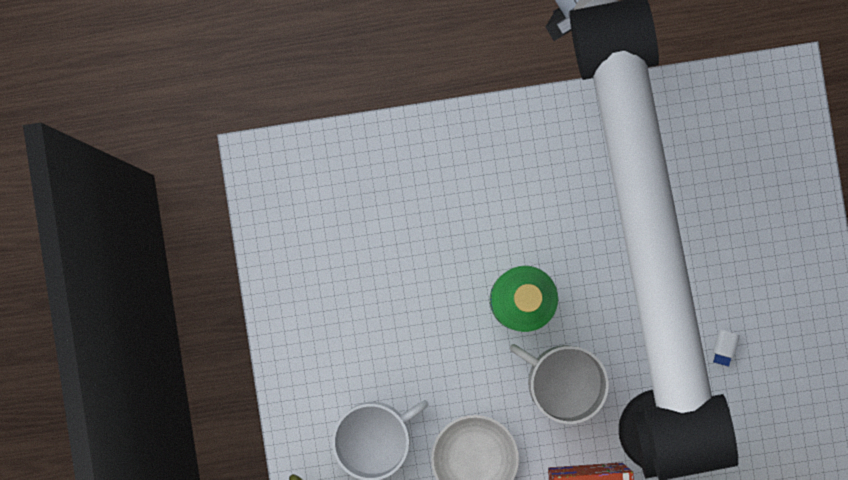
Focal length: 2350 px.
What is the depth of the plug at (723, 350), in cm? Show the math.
Physical span ≈ 4.0 cm
Endpoints: (720, 364), (729, 332)
Span in pixels = sqrt((729 - 720)^2 + (364 - 332)^2) = 33 px
Depth = focal length * physical span / span in pixels = 2350 * 4.0 / 33 = 284.8 cm
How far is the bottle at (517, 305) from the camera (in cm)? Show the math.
Physical span ≈ 7.7 cm
Endpoints: (500, 323), (548, 275)
Span in pixels = sqrt((548 - 500)^2 + (323 - 275)^2) = 68 px
Depth = focal length * physical span / span in pixels = 2350 * 7.7 / 68 = 266.1 cm
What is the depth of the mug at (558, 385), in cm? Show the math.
Physical span ≈ 9.1 cm
Endpoints: (558, 421), (559, 346)
Span in pixels = sqrt((559 - 558)^2 + (421 - 346)^2) = 75 px
Depth = focal length * physical span / span in pixels = 2350 * 9.1 / 75 = 285.1 cm
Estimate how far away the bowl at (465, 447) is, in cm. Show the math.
Physical span ≈ 10.0 cm
Endpoints: (433, 447), (516, 447)
Span in pixels = 516 - 433 = 83 px
Depth = focal length * physical span / span in pixels = 2350 * 10.0 / 83 = 283.1 cm
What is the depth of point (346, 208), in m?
2.869
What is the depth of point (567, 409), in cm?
285.4
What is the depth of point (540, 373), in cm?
285.5
